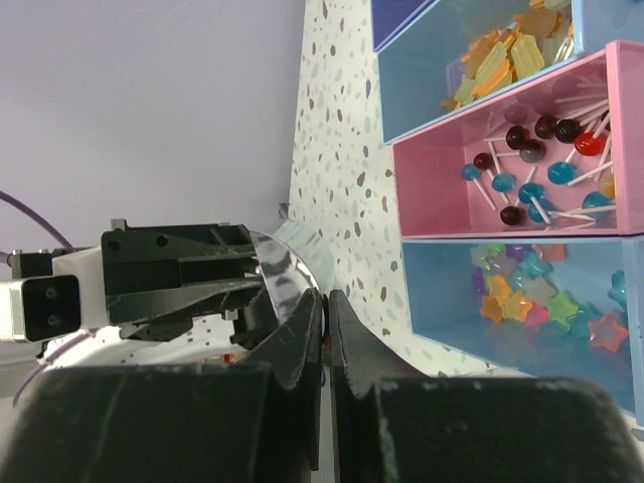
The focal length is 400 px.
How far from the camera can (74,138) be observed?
2.081ft

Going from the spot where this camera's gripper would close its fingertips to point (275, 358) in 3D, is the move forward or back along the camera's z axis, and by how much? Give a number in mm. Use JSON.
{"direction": "back", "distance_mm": 69}

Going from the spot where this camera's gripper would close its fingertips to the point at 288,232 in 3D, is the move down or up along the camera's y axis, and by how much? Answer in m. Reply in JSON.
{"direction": "up", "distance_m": 0.024}

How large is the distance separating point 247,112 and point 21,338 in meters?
0.555

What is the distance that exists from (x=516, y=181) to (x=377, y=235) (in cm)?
21.7

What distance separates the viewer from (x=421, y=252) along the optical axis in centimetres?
30.7

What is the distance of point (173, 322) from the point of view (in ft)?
0.910

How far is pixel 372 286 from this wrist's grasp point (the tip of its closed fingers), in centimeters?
36.3

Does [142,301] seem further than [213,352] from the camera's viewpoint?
No

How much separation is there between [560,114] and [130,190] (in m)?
0.689

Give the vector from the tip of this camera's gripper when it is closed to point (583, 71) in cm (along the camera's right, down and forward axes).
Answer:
(11.3, -9.5, 2.3)

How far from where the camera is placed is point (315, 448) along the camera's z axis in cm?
6.6

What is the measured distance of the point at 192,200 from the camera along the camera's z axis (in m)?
0.765

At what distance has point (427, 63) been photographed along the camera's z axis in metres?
0.320

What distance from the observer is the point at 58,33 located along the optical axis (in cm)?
55.9

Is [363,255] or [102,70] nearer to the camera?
[363,255]

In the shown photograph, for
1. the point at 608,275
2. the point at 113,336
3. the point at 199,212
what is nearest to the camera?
the point at 608,275

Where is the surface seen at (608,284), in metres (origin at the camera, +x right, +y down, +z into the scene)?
(0.162, 0.021, 0.228)

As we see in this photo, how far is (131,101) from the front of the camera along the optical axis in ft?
2.086

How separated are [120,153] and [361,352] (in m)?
0.717

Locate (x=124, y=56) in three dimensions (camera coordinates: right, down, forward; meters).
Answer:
(-0.316, -0.293, 0.602)

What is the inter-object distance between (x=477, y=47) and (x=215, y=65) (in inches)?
19.68

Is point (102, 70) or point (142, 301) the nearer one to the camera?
point (142, 301)

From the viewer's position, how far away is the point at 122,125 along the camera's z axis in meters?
0.650

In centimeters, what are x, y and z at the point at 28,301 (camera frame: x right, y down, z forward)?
(-19.3, 3.4, 25.0)

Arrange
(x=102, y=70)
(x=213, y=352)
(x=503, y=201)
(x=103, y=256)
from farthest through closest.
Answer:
(x=102, y=70) → (x=213, y=352) → (x=503, y=201) → (x=103, y=256)

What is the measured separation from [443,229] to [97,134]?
598mm
